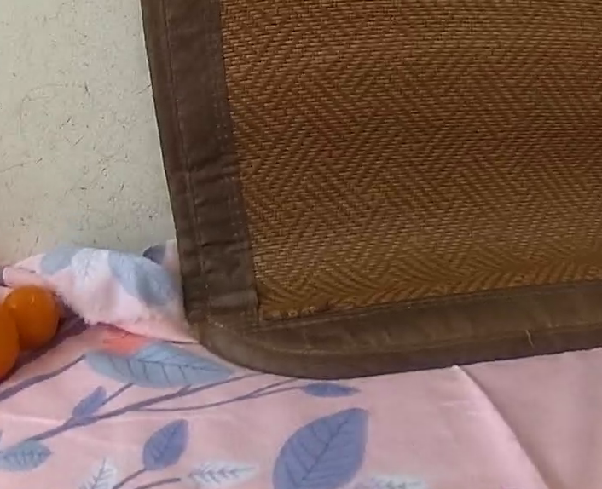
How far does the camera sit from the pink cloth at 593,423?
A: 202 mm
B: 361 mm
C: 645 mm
A: 202 mm
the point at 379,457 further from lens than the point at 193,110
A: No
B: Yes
A: No
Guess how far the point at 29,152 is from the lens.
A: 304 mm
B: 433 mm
A: 304 mm
